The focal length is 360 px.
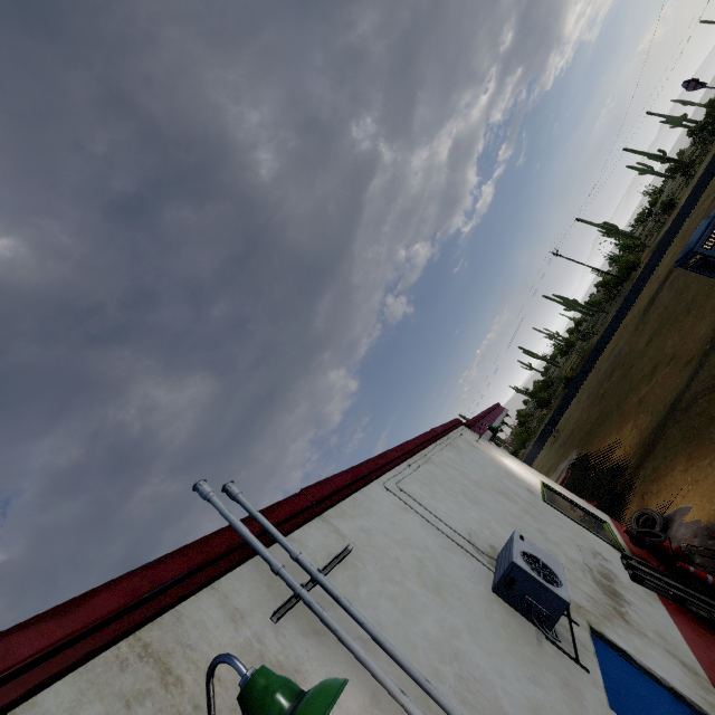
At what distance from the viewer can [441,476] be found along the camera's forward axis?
5684 millimetres

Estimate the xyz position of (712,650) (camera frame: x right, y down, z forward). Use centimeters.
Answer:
(463, 383, 467)

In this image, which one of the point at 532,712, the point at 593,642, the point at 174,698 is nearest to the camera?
the point at 174,698

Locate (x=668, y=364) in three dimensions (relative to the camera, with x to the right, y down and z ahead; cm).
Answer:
(1199, 28, 1378)

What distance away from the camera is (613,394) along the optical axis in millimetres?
18750

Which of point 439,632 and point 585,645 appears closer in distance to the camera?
point 439,632

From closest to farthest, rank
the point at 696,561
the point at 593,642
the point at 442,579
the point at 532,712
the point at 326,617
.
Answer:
1. the point at 326,617
2. the point at 532,712
3. the point at 442,579
4. the point at 593,642
5. the point at 696,561

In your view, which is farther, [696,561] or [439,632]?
[696,561]

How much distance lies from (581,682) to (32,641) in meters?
3.77

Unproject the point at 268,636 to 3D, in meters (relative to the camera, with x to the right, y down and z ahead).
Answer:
(-0.50, 1.56, 2.01)

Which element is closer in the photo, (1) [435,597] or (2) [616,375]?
(1) [435,597]

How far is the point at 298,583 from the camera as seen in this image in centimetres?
227

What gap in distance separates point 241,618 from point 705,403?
1229 centimetres

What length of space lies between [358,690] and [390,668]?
0.30 metres

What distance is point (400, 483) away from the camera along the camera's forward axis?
4699mm

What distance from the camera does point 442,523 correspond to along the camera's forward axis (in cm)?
425

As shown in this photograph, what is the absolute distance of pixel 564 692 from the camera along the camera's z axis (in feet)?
8.92

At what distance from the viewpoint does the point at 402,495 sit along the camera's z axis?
441 cm

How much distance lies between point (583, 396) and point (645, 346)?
7714 millimetres

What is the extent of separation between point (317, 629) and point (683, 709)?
385cm

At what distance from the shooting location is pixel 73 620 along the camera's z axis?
61.4 inches

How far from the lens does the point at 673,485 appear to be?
8609 mm

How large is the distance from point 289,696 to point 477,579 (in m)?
2.90
